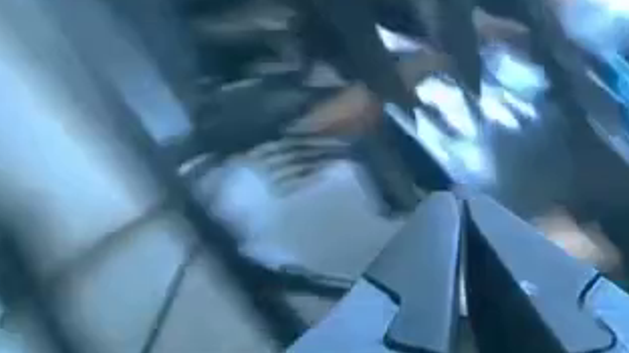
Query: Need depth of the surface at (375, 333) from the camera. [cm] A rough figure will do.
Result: It's 6 centimetres away.
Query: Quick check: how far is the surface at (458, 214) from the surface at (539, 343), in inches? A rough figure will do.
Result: They're about 1 inch apart.
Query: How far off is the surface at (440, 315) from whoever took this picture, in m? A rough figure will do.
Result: The surface at (440, 315) sits about 0.07 metres away.
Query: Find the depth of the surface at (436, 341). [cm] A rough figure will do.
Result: The camera is 6 centimetres from the surface at (436, 341).
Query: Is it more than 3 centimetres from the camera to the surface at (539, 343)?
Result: Yes.
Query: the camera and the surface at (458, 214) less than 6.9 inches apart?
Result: Yes.
